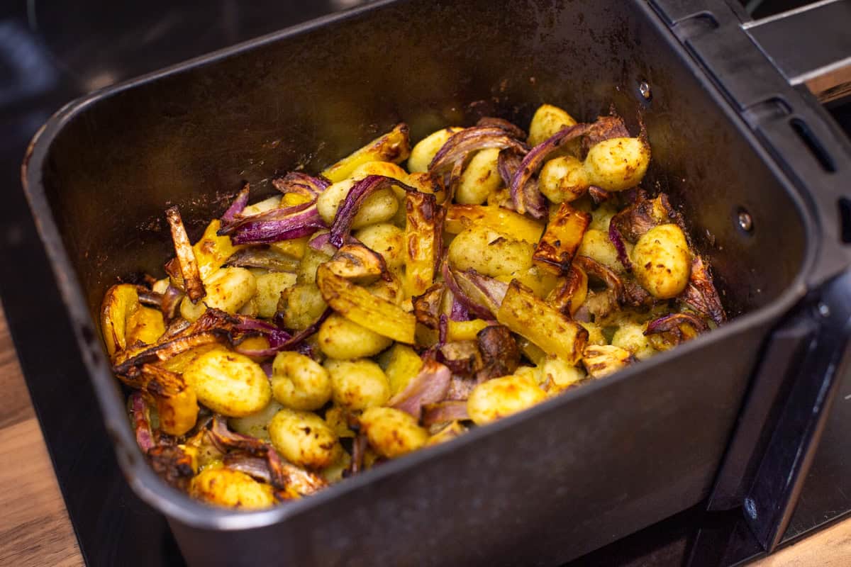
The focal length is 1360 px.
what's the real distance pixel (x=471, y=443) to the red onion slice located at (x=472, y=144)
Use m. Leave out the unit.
0.177

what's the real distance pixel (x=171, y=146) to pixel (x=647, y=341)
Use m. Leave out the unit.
0.191

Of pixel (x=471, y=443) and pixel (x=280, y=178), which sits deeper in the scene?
pixel (x=280, y=178)

